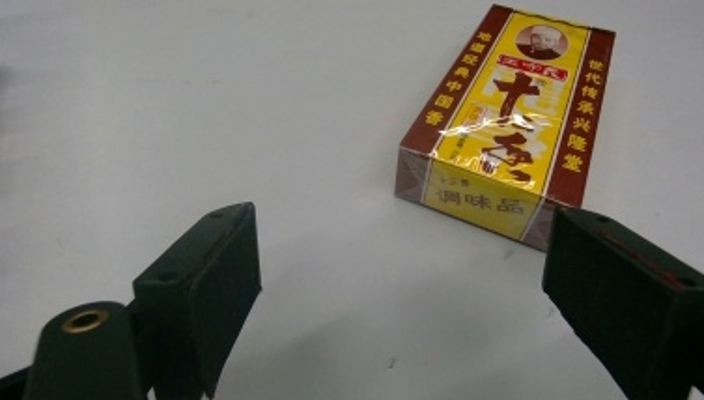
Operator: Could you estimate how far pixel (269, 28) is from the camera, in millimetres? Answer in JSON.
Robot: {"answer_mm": 229}
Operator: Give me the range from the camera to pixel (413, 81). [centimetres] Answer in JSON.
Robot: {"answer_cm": 19.7}
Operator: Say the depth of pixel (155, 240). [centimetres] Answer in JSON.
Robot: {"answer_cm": 13.7}
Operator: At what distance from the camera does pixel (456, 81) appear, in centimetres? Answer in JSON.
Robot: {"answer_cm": 15.5}
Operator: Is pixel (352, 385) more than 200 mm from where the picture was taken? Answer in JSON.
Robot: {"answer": false}
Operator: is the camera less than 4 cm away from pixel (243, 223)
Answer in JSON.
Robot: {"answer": false}
